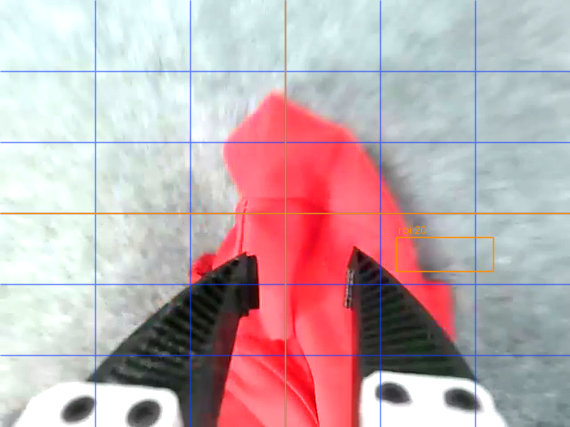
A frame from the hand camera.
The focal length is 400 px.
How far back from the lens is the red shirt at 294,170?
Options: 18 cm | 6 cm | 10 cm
18 cm

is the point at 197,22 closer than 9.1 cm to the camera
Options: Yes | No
No

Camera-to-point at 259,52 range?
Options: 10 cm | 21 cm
21 cm

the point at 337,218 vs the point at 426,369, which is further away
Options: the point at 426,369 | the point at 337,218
the point at 337,218

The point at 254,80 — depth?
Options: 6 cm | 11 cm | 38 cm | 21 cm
21 cm

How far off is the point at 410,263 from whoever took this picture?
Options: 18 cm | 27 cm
18 cm

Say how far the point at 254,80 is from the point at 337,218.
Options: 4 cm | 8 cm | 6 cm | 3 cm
8 cm

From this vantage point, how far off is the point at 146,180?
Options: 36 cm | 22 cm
22 cm

